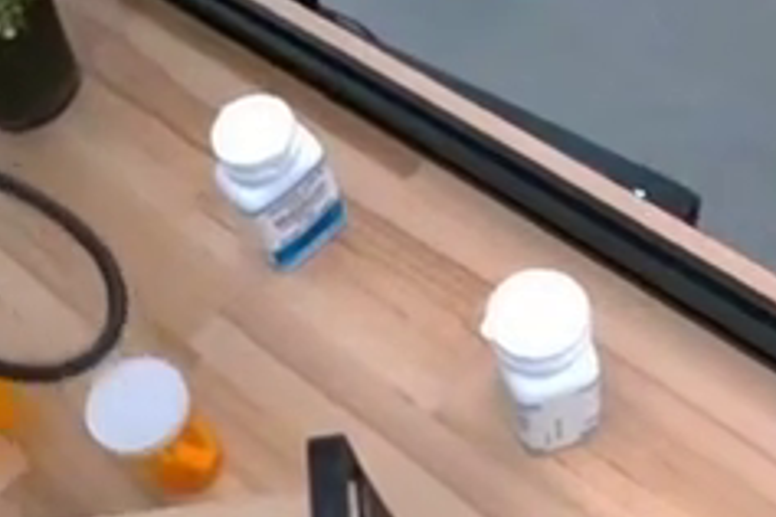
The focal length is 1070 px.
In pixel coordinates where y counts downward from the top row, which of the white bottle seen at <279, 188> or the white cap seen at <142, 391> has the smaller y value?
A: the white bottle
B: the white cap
A

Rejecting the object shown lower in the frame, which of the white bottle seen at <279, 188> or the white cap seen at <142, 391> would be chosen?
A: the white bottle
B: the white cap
A

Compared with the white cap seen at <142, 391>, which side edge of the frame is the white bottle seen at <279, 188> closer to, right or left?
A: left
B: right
B

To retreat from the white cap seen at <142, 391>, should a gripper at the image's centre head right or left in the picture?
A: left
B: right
B

